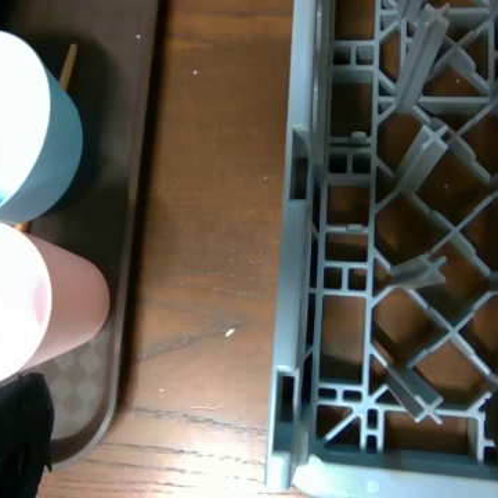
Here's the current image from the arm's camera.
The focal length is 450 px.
By how much, and which way, is the pinkish-white cup off to the side of the gripper? Round it. Answer in a sentence. -> The lateral offset of the pinkish-white cup from the gripper fingertips is 15 cm to the left.
With 30 cm more along my pointing direction, would I still be short of the pinkish-white cup? (yes/no) -> no
